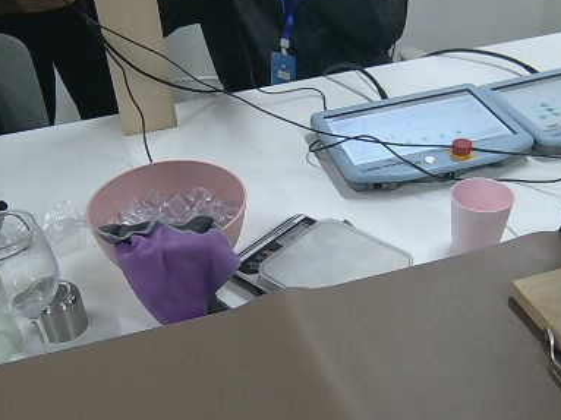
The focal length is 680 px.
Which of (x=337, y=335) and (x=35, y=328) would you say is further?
(x=35, y=328)

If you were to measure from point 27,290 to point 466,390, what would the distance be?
1.362 feet

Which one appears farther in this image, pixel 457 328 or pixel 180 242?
pixel 180 242

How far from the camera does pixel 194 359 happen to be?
1.998 feet

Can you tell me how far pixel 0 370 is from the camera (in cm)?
60.8

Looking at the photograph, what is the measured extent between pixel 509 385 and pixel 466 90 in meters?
0.715

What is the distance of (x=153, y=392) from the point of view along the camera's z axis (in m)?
0.579

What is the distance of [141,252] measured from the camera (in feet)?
2.444

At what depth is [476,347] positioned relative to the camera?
604 mm

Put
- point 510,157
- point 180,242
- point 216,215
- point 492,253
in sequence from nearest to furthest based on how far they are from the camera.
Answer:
point 492,253 < point 180,242 < point 216,215 < point 510,157

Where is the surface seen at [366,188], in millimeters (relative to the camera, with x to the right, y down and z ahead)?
(127, -32, 1009)

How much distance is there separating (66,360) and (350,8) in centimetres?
94.5

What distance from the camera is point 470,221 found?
0.819m

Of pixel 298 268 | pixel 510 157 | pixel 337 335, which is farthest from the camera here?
pixel 510 157

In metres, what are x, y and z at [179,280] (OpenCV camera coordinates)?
(-0.114, 0.079, 0.764)

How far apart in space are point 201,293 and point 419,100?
0.569 metres

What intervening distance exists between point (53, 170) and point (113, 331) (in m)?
0.411

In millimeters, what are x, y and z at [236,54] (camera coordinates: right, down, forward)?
(-94, -331, 1478)

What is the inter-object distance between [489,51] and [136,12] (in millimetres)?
689

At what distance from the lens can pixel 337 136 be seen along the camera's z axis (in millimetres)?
1076

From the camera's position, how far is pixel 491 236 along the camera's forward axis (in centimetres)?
83.1

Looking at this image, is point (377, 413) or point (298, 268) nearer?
point (377, 413)

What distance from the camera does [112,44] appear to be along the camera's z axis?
1102 mm
